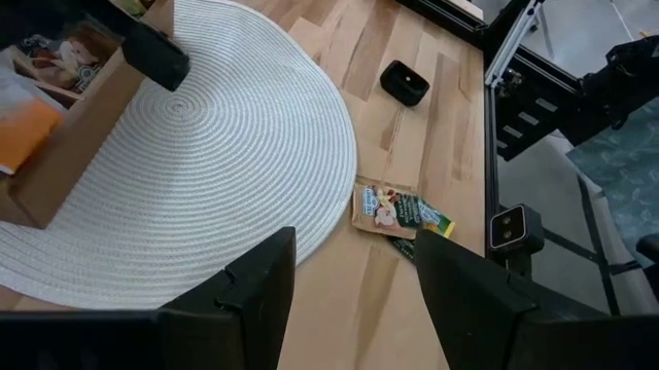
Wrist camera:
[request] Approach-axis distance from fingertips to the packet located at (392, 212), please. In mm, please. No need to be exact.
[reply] 210 mm
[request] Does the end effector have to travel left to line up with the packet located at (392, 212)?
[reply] Nope
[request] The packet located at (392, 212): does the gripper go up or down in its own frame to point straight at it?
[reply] Down
